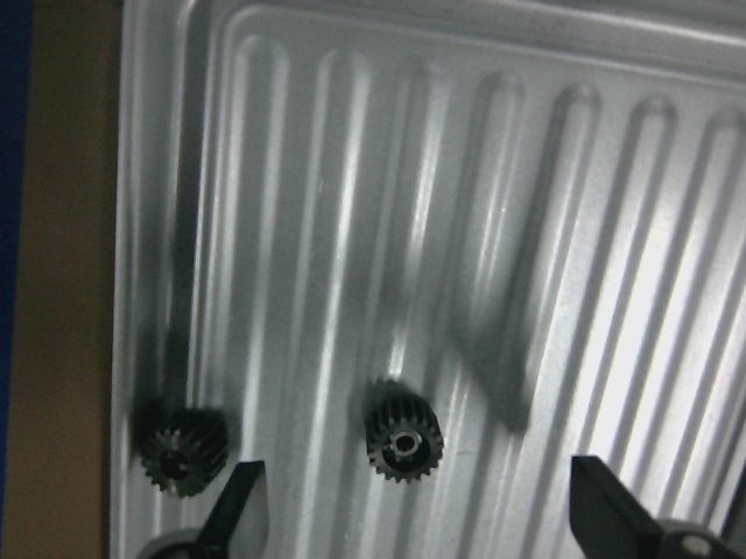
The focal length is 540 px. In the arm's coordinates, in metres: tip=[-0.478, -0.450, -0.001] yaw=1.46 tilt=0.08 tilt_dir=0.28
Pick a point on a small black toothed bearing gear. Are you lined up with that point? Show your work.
Small black toothed bearing gear: pixel (402, 430)
Spot straight below the gripper: (415, 474)
Gap right in the picture ≈ -0.004 m
Gap up in the picture ≈ 0.019 m
Picture right, in the arm's axes = (cos(yaw), sin(yaw)) = (cos(1.46), sin(1.46)) = (0.111, 0.994)
Picture up, in the arm's axes = (-sin(yaw), cos(yaw)) = (-0.994, 0.111)
Move = gap right · picture right + gap up · picture up = -0.004 · (0.111, 0.994) + 0.019 · (-0.994, 0.111) = (-0.019, -0.002) m
Goal = tip + move = (-0.478, -0.450) + (-0.019, -0.002) = (-0.497, -0.452) m
Length of the move = √((-0.019)² + (-0.002)²) = 0.019 m
Lined up (within 0.02 m)? 0.019 < 0.02, so yes
